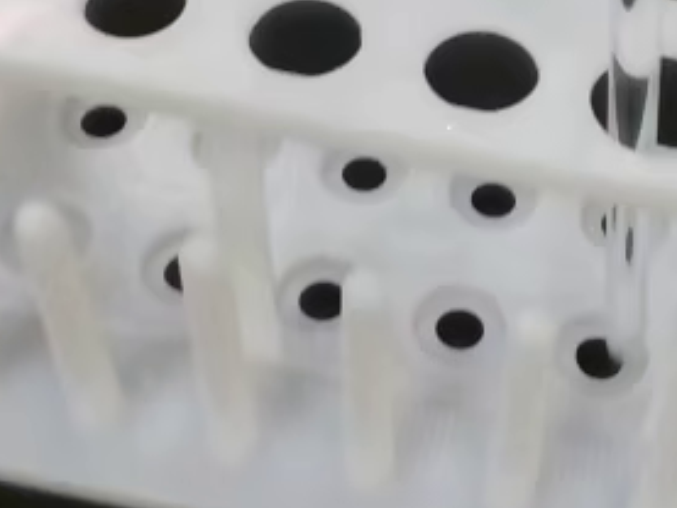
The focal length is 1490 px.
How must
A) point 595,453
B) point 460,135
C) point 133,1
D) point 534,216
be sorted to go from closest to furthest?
point 460,135, point 133,1, point 595,453, point 534,216

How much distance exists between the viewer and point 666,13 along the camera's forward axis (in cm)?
23.4

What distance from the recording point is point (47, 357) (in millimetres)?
298

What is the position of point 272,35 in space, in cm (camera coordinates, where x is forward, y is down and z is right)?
(24.3, -3.6, -1.1)

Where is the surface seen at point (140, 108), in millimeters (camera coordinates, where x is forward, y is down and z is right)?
(235, -23, -31)

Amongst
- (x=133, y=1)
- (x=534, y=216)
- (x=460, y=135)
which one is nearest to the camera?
(x=460, y=135)

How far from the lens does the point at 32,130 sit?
0.33 metres

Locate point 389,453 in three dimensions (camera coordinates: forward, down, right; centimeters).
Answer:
(27.5, 3.6, 0.9)

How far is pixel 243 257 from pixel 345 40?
1.74 inches

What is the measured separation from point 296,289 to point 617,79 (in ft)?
0.35

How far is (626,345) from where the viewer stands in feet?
0.96

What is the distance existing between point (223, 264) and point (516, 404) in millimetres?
53

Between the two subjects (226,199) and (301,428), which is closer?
(226,199)

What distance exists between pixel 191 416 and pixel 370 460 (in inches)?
1.49

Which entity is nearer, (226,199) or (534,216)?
(226,199)

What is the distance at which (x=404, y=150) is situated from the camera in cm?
22.5

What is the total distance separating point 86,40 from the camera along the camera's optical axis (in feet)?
0.76

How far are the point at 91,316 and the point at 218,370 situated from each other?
24 millimetres

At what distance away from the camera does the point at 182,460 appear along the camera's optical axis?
0.943 ft

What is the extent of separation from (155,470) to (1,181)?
0.240ft

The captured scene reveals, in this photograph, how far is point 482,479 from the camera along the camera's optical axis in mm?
283

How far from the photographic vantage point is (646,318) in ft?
0.96
